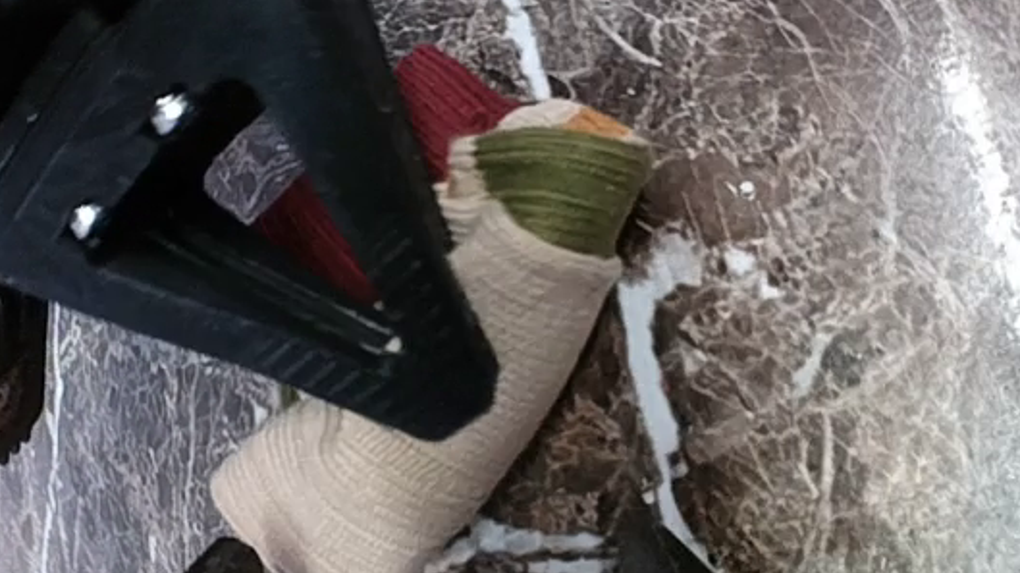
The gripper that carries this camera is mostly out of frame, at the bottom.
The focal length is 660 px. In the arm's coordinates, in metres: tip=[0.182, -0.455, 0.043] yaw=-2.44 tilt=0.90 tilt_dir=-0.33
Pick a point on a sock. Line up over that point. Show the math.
Sock: pixel (342, 502)
Going straight down, the gripper lands at: (527, 537)
Error right in the picture ≈ -0.019 m
Error up in the picture ≈ 0.010 m
Picture right, in the arm's axes = (cos(yaw), sin(yaw)) = (cos(-2.44), sin(-2.44)) = (-0.764, -0.645)
Picture up, in the arm's axes = (-sin(yaw), cos(yaw)) = (0.645, -0.764)
Move = error right × picture right + error up × picture up = -0.019 × (-0.764, -0.645) + 0.010 × (0.645, -0.764) = (0.021, 0.005) m
New position = tip + move = (0.182, -0.455) + (0.021, 0.005) = (0.203, -0.450) m
Length of the move = √(0.021² + 0.005²) = 0.022 m
Lined up already (within 0.02 m)? 0.022 ≥ 0.02, so no
